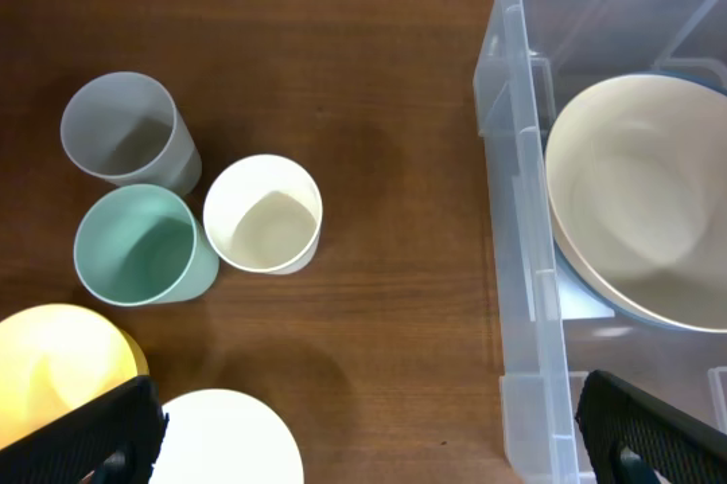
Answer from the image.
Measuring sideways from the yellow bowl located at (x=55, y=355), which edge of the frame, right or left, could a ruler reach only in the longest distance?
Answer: right
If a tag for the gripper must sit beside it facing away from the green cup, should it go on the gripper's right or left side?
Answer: right
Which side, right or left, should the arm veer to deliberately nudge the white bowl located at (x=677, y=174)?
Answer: right
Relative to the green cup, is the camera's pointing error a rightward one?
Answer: yes
